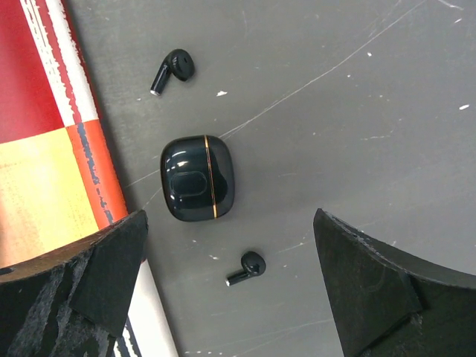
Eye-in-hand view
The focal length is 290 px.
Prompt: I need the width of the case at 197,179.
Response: 4.3cm

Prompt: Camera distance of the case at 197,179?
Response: 17.5cm

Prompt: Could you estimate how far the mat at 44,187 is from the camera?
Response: 17.6cm

